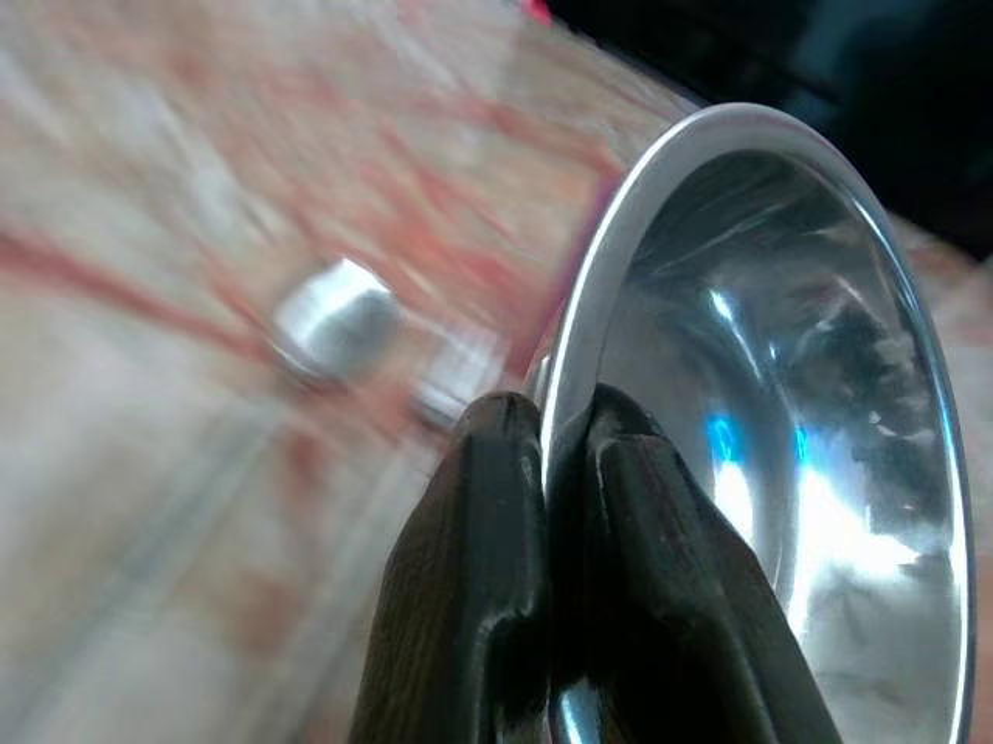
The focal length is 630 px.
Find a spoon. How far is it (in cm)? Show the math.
Pixel: (332, 323)
Endpoints: (303, 282), (368, 369)
Size in the image = √((368 - 303)² + (369 - 282)²) = 109 px
Actual size ≈ 3.9 cm
Depth = focal length · actual size / size in the image = 630 · 3.9 / 109 = 22.5 cm
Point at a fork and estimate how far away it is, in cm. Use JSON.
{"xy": [450, 380], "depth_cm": 24.8}
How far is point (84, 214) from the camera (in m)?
0.23
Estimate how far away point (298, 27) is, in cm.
43.5
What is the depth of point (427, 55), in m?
0.50
